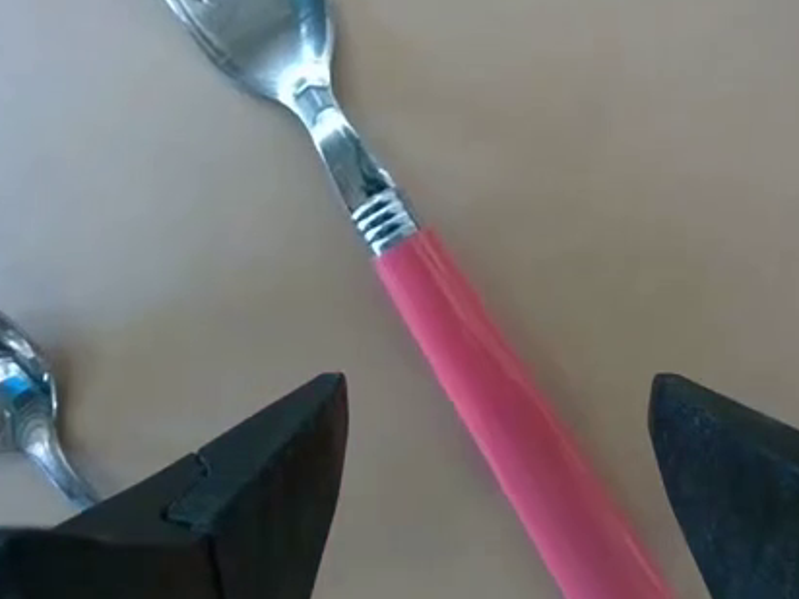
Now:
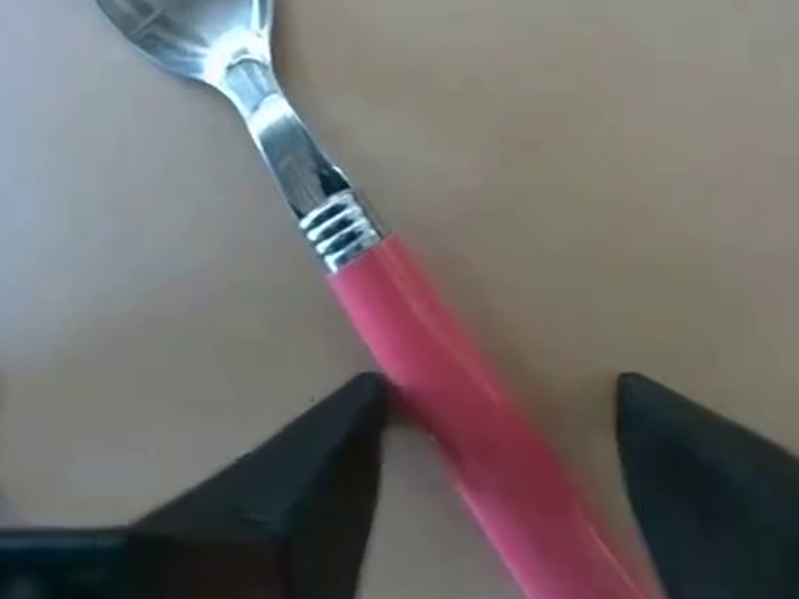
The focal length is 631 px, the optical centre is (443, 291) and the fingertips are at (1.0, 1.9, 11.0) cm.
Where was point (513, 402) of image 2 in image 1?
[530, 375]
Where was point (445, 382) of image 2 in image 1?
[468, 355]
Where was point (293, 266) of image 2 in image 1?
[342, 253]
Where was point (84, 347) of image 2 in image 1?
[164, 320]
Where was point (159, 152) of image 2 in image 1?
[235, 157]
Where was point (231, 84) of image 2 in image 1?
[298, 102]
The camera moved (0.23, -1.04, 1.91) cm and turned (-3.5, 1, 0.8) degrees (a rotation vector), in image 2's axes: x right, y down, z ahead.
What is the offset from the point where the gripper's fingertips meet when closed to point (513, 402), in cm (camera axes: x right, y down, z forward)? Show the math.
In image 1: (530, 375)
Lens distortion: small
With the camera's turn undone = (530, 375) rotated by (3.5, -1, -0.8) degrees = (519, 335)
Parallax in y = 335 − 402 = -67 px
Pixels from centre = 335 − 291 = 44 px
Depth = (focal length × move down − pixels from centre × move ahead) / parallax = (631 × (-1.04) − 44 × 1.91) / (-67) = (-656.24 − 84.04) / (-67) = -740.28 / (-67) = 11.0 cm
Right of the camera = (x − centre x) × depth / focal length = (513 − 443) × 11.0 / 631 = 1.2 cm
Down from the camera = (y − centre y) × depth / focal length = (402 − 291) × 11.0 / 631 = 1.9 cm
Offset = (right, down, depth) − fingertips = (1.2, 1.9, 11.0) − (1.0, 1.9, 11.0) = (0.2, 0.0, 0.0) cm
Between the fingers? yes
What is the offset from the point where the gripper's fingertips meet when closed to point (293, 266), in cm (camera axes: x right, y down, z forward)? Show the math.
In image 1: (342, 253)
Lens distortion: small
With the camera's turn undone = (342, 253) rotated by (3.5, -1, -0.8) degrees = (329, 215)
Parallax in y = 215 − 266 = -51 px
Pixels from centre = 215 − 291 = -76 px
Depth = (focal length × move down − pixels from centre × move ahead) / parallax = (631 × (-1.04) − (-76) × 1.91) / (-51) = (-656.24 − (-145.16)) / (-51) = -511.08 / (-51) = 10.0 cm
Right of the camera = (x − centre x) × depth / focal length = (293 − 443) × 10.0 / 631 = -2.4 cm
Down from the camera = (y − centre y) × depth / focal length = (266 − 291) × 10.0 / 631 = -0.4 cm
Offset = (right, down, depth) − fingertips = (-2.4, -0.4, 10.0) − (1.0, 1.9, 11.0) = (-3.4, -2.3, -1.0) cm
Between the fingers? no
